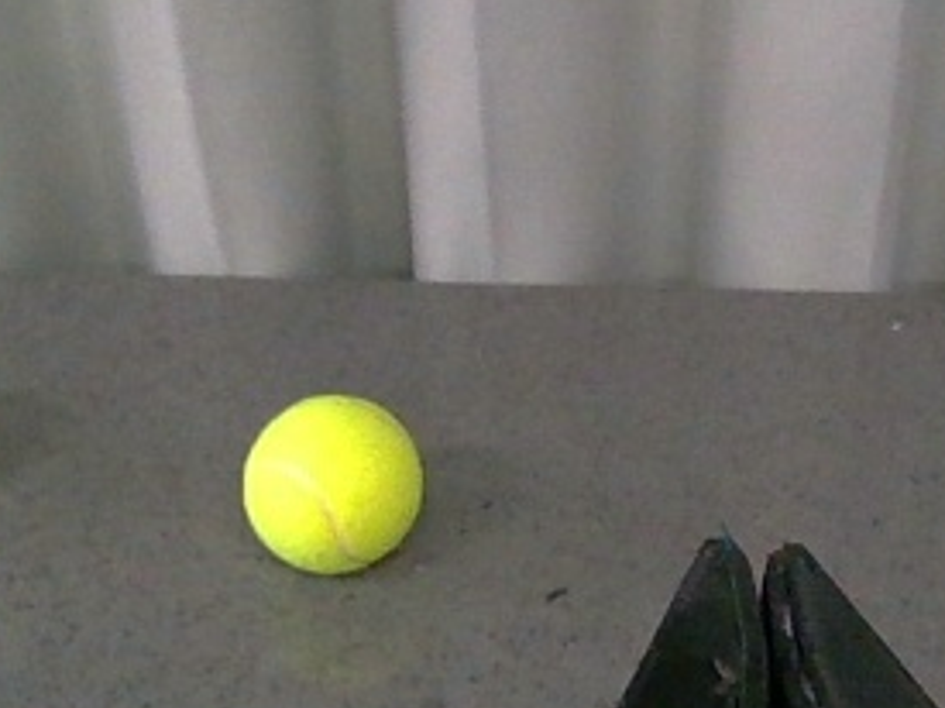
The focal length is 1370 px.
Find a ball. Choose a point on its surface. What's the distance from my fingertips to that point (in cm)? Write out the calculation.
Where the fingertips would meet: at (721, 582), depth ≈ 10.0 cm
Ball: at (331, 472), depth ≈ 49.9 cm
Ahead = object depth − fingertip depth = 49.9 − 10.0 = 39.9 cm
Right of the fingertips ≈ -11.1 cm
Down from the fingertips ≈ 5.0 cm
Distance = √(ahead² + right² + down²) = √(39.9² + (-11.1)² + 5.0²) = 41.7 cm
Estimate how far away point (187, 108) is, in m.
0.660
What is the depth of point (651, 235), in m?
0.736
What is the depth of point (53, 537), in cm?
54.4
